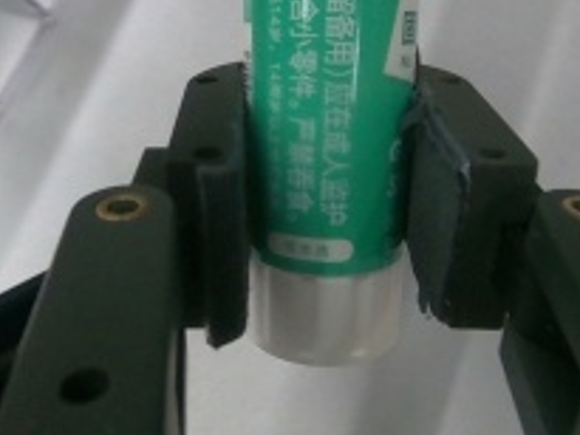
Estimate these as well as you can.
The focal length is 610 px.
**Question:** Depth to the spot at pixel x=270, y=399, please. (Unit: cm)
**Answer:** 14.2 centimeters

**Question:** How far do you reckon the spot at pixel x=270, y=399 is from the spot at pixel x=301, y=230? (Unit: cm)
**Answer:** 6.6 centimeters

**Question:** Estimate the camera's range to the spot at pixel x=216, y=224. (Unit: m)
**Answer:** 0.075 meters

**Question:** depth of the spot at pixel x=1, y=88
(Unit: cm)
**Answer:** 17.9 centimeters

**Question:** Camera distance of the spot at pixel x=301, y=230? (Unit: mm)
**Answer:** 89 millimeters

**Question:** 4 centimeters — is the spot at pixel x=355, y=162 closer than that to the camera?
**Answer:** No

